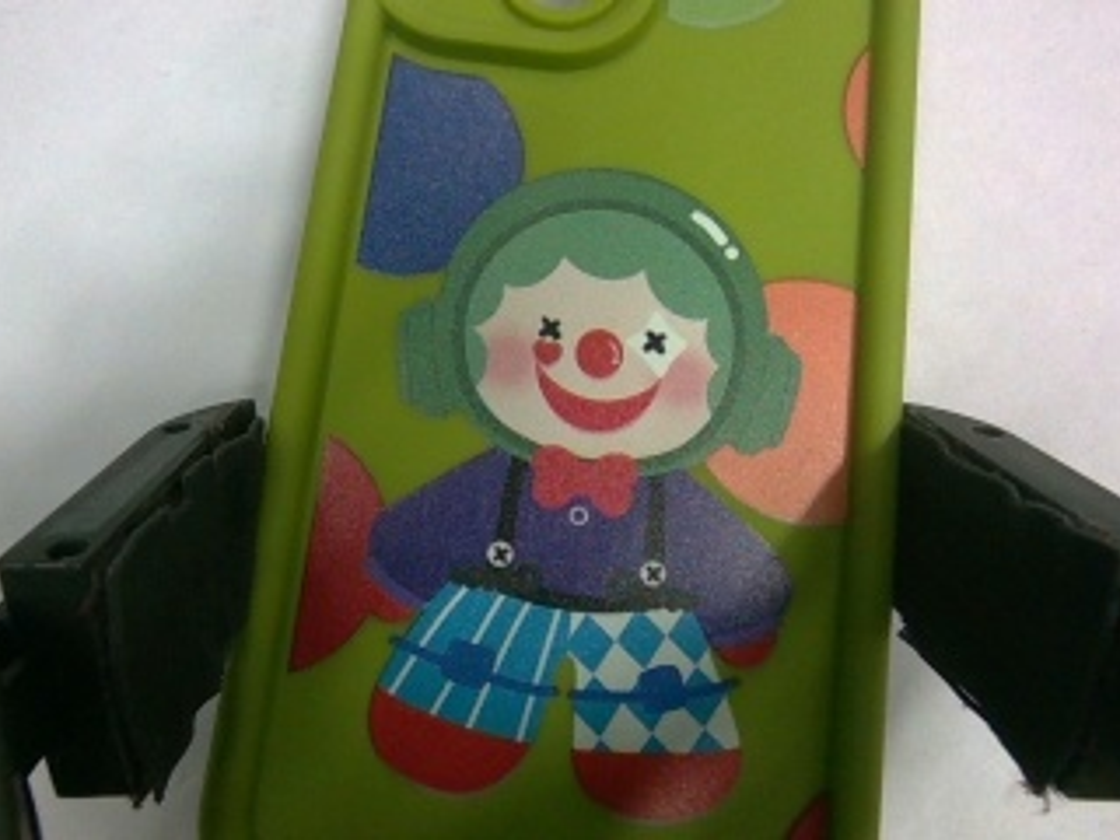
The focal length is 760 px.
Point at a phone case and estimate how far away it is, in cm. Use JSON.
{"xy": [565, 638], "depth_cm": 8.0}
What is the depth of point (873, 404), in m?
0.08
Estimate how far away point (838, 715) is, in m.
0.08
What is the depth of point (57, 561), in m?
0.06
